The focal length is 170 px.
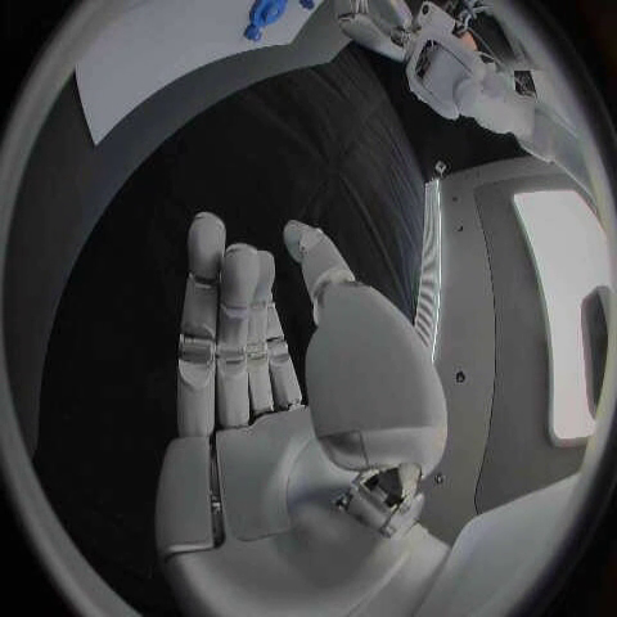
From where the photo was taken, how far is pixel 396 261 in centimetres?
116.0

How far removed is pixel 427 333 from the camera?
1196 mm

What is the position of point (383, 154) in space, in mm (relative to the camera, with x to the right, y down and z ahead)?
(691, -1058, 1179)

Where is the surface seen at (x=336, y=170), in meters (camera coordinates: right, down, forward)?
(0.176, -0.598, 0.819)

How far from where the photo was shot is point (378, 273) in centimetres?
101.0

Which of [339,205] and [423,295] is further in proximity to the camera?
[423,295]

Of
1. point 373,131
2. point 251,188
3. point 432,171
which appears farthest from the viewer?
point 432,171

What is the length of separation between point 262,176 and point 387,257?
89.8 centimetres

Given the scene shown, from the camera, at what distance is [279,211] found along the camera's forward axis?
625 mm

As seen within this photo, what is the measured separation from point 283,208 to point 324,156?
1.310 ft

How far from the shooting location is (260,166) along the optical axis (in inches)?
22.09

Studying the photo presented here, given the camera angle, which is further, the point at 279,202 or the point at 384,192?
the point at 384,192

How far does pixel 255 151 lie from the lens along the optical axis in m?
0.540

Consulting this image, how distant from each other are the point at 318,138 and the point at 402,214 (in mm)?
971

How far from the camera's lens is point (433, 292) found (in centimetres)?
130.8

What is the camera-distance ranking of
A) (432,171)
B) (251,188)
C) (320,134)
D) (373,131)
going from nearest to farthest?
1. (251,188)
2. (320,134)
3. (373,131)
4. (432,171)

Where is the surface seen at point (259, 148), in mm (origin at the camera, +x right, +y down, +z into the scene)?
(-172, -494, 550)

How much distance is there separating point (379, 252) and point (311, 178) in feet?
1.906

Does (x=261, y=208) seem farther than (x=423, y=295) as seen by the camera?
No

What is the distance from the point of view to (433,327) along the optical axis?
118.4 centimetres

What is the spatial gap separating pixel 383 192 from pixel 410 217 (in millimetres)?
526

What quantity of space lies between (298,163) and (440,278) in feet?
4.880

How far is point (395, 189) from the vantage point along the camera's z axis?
4.079 ft
